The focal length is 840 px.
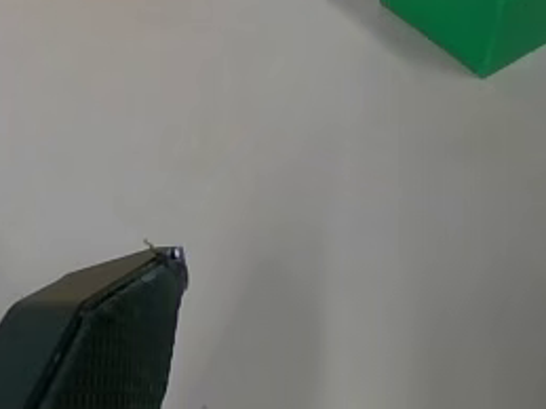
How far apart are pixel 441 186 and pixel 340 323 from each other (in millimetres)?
36

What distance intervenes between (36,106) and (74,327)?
3.75 inches

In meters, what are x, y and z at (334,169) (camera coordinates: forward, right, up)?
(0.151, 0.011, 0.006)

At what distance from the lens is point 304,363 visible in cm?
12.3

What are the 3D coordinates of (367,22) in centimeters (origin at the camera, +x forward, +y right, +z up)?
(18.3, 2.1, 4.0)

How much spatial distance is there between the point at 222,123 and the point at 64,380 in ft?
0.313

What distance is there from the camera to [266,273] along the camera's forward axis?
0.441 feet

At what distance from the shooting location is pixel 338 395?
0.120 metres

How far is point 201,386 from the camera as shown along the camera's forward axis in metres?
0.121

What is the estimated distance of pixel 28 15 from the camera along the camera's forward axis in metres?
0.181

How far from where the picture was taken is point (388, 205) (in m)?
0.145

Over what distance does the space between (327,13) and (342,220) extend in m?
0.062

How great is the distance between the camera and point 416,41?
7.04 inches

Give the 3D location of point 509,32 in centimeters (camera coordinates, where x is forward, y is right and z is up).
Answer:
(16.2, 4.7, 3.4)

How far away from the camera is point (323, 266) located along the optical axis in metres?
0.135

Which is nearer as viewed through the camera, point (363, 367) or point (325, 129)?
point (363, 367)

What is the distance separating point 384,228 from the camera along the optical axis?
5.54 inches

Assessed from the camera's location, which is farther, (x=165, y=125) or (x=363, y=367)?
(x=165, y=125)

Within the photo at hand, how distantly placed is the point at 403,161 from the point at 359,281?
0.030 metres
